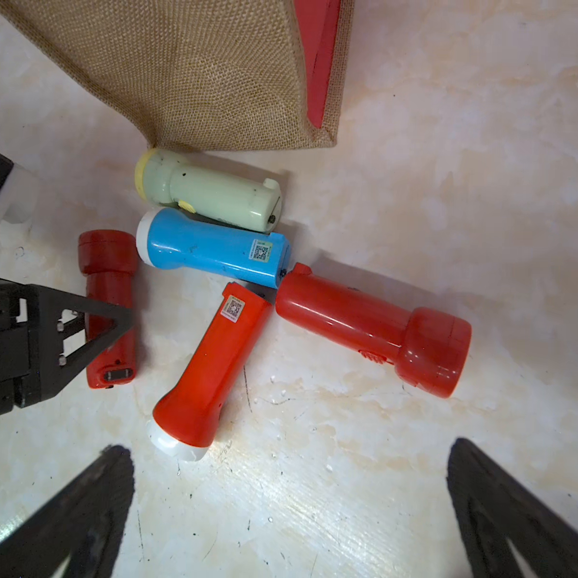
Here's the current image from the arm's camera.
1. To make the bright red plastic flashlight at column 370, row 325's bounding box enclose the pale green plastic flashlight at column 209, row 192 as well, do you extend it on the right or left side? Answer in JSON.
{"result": "left"}
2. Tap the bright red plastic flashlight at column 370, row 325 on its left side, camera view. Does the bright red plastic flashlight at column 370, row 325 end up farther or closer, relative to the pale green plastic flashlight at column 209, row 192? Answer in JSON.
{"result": "farther"}
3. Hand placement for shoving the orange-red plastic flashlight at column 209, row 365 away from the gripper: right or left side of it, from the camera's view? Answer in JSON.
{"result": "right"}
